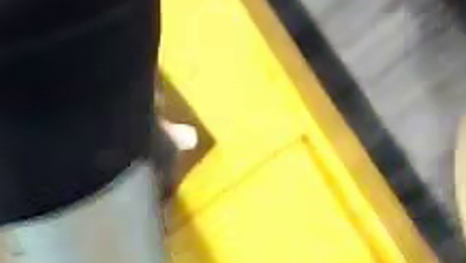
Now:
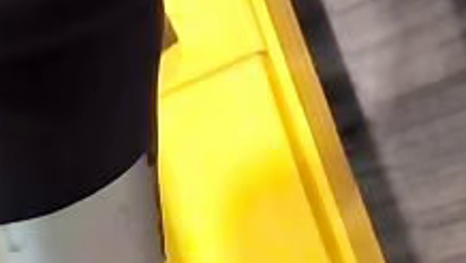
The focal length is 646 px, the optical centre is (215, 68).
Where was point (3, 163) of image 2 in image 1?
on the gripper
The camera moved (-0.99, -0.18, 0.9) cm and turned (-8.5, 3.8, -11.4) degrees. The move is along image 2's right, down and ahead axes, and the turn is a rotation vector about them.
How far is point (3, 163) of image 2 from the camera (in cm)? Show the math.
Match in image 1: it moves with the camera, so can't triangulate
Estimated depth ~ 6.7 cm
